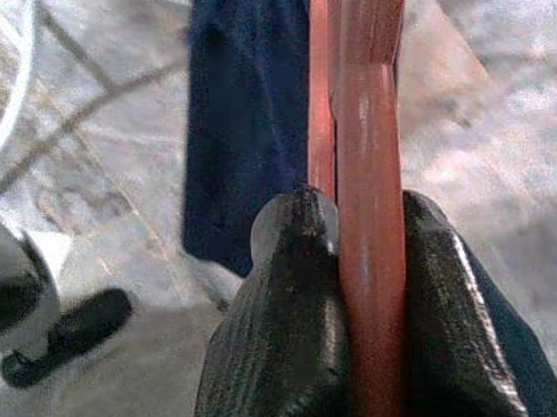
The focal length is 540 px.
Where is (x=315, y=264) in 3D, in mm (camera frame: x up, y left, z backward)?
(-7, -5, -66)

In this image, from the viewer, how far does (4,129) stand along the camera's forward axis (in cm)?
88.6

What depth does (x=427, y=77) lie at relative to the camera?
3.282 feet

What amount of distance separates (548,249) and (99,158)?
0.761 m

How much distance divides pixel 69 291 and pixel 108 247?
0.084 metres

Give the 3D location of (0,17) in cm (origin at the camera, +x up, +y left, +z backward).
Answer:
(31.7, 45.9, -91.2)

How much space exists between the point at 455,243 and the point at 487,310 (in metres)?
0.011

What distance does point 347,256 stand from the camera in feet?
0.218

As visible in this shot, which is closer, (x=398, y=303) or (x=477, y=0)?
(x=398, y=303)

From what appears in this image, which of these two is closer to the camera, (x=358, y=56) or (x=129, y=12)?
(x=358, y=56)

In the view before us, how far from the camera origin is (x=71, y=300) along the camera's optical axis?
826 mm

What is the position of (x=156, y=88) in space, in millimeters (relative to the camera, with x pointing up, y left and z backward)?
(220, 223, -998)

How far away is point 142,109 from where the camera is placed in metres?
0.978

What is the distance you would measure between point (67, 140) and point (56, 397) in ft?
1.390

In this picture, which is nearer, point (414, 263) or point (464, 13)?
point (414, 263)

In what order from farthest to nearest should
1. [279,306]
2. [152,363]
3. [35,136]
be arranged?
1. [35,136]
2. [152,363]
3. [279,306]

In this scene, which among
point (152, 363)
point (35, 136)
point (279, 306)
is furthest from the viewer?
point (35, 136)

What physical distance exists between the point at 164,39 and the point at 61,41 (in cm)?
19.4

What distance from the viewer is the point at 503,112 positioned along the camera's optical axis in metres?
0.966

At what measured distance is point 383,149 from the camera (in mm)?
69

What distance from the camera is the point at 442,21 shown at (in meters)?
1.063

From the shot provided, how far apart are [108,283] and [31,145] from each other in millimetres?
299

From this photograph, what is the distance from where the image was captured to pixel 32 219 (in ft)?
2.904
